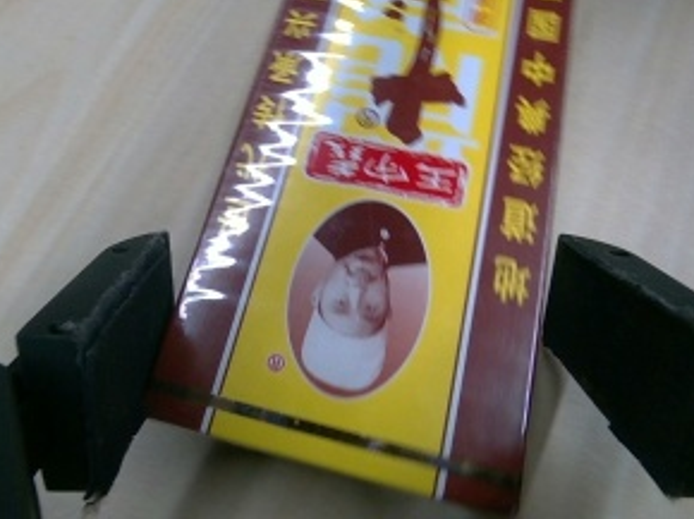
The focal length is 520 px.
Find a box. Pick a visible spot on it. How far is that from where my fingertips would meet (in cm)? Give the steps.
Where the fingertips would meet: at (360, 266), depth ≈ 11.4 cm
Box: at (348, 352), depth ≈ 8.3 cm
Forward = object depth - fingertip depth = 8.3 - 11.4 = -3.1 cm
Right of the fingertips ≈ -0.4 cm
Down from the fingertips ≈ 1.2 cm
Straight-line distance = √(forward² + right² + down²) = √((-3.1)² + (-0.4)² + 1.2²) = 3.3 cm
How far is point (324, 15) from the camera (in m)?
0.104
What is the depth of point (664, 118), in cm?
12.3
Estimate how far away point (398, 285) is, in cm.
8.6
